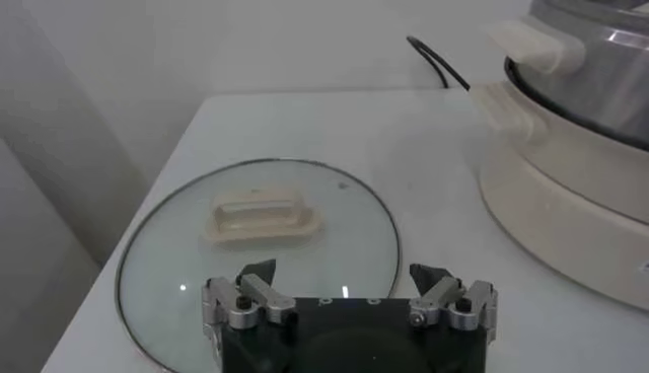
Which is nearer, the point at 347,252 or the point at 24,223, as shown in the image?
the point at 347,252

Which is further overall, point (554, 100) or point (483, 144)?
point (483, 144)

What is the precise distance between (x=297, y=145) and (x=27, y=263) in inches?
18.71

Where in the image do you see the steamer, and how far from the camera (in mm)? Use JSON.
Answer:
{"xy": [578, 152], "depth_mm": 252}

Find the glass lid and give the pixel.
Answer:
(259, 253)

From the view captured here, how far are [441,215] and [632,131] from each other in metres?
0.18

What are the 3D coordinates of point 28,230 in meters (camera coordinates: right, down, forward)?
(-0.479, 0.062, 0.537)

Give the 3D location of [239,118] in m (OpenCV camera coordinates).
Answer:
(-0.140, -0.122, 0.552)

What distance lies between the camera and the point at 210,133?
1.699 ft

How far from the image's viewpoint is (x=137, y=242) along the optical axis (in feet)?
1.15

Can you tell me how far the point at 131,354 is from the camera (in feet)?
0.86

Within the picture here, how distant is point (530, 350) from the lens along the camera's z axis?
0.857 ft

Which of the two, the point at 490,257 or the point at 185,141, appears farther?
the point at 185,141

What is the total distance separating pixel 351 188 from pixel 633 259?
0.851 feet

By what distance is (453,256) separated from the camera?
33.2 cm

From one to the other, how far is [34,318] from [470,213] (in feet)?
2.23

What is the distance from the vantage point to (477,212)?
14.87 inches

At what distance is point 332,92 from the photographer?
0.61 meters

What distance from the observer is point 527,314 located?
28.4 centimetres
